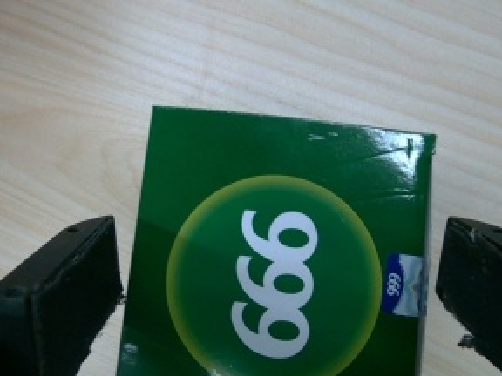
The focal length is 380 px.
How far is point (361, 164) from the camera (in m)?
0.098
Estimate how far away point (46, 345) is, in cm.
6.4
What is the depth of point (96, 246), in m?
0.082
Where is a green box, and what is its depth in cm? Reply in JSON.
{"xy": [272, 326], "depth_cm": 9.6}
